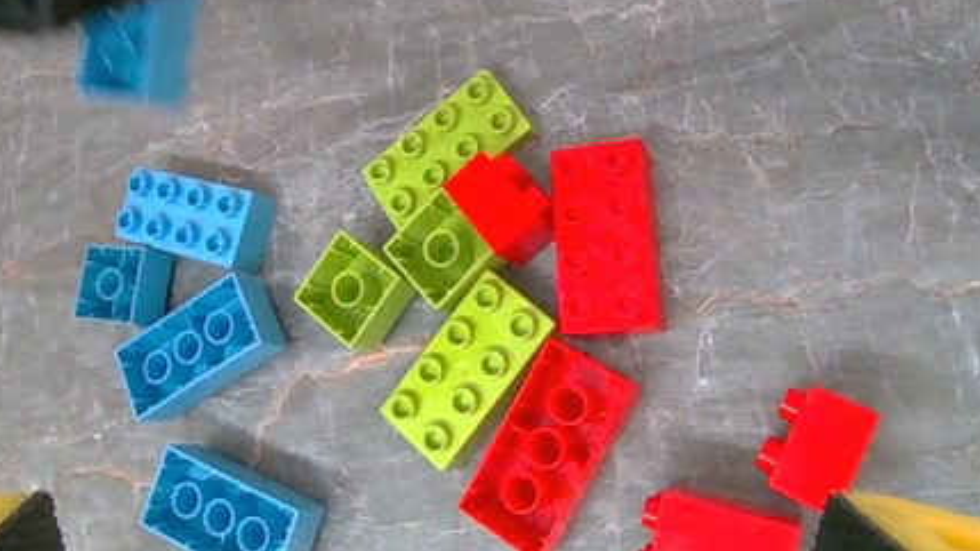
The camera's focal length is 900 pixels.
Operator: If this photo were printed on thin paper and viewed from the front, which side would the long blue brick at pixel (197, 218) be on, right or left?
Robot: left
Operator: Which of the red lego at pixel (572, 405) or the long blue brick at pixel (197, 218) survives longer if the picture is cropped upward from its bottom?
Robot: the long blue brick
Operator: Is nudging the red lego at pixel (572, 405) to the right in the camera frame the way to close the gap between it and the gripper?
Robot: no
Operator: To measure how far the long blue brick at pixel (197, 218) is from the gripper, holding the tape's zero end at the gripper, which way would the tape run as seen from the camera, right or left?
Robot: left
